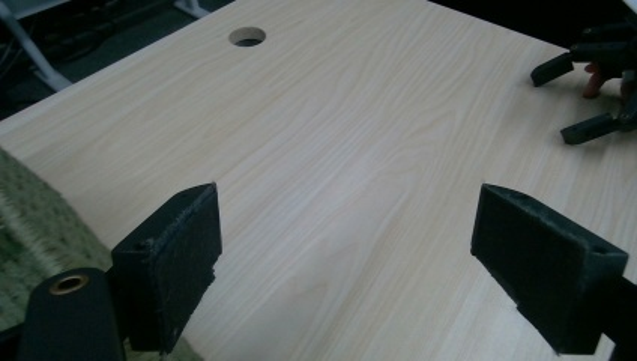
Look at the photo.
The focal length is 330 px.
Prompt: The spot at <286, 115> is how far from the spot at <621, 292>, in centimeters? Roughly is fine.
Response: 31cm

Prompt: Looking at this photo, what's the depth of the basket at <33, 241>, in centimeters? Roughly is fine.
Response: 13cm

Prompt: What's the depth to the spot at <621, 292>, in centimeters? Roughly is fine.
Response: 6cm

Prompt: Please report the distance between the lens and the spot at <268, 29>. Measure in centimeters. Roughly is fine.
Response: 45cm

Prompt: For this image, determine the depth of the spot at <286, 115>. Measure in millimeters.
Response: 348mm

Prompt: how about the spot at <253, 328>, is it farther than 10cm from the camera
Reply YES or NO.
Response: YES

